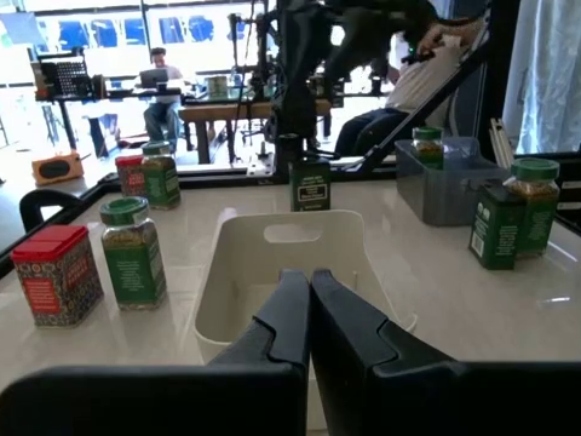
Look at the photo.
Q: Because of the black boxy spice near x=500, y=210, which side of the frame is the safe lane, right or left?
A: left
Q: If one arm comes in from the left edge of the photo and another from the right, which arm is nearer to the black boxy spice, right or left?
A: right
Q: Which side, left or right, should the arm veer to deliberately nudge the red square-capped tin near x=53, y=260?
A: left
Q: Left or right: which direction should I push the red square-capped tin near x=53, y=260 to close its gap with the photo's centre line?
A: right
